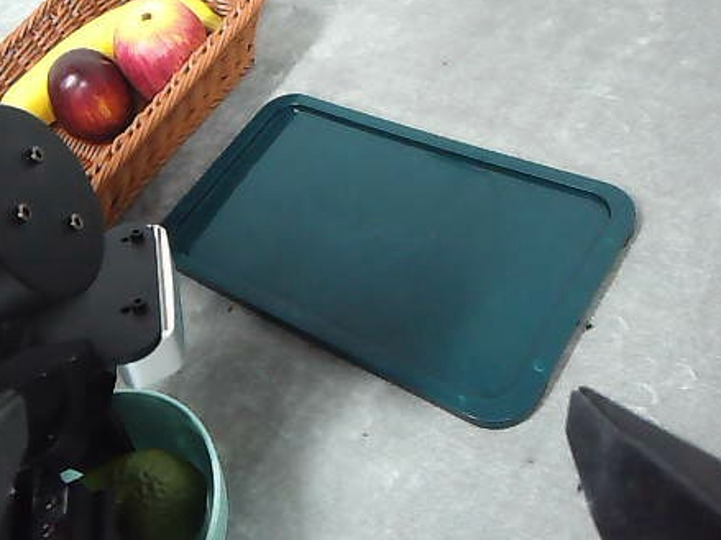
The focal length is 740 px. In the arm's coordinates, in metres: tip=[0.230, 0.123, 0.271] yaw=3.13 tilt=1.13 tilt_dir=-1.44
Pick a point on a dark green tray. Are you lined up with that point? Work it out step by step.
Dark green tray: at (406, 247)
Spot straight below the gripper: below the image
Gap right in the image ≈ -0.001 m
Gap up in the image ≈ 0.231 m
Image right, in the arm's axes = (cos(yaw), sin(yaw)) = (cos(3.13), sin(3.13)) = (-1.000, 0.012)
Image up, in the arm's axes = (-sin(yaw), cos(yaw)) = (-0.012, -1.000)
Move = gap right × image right + gap up × image up = -0.001 × (-1.000, 0.012) + 0.231 × (-0.012, -1.000) = (-0.002, -0.231) m
Target = tip + move = (0.230, 0.123) + (-0.002, -0.231) = (0.228, -0.108) m
Distance to move = √((-0.002)² + (-0.231)²) = 0.231 m
Lined up (within 0.02 m)? 0.231 ≥ 0.02, so no
